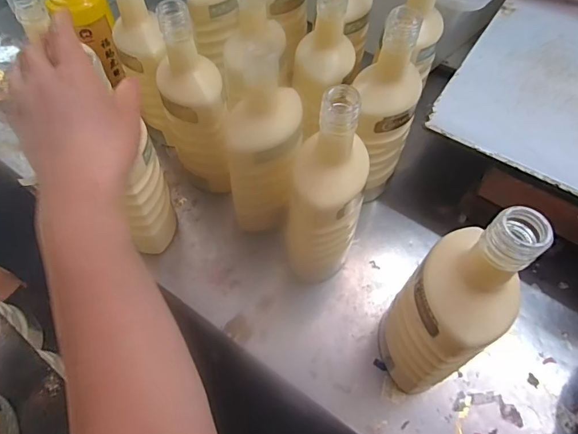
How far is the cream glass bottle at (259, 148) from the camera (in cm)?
44.2
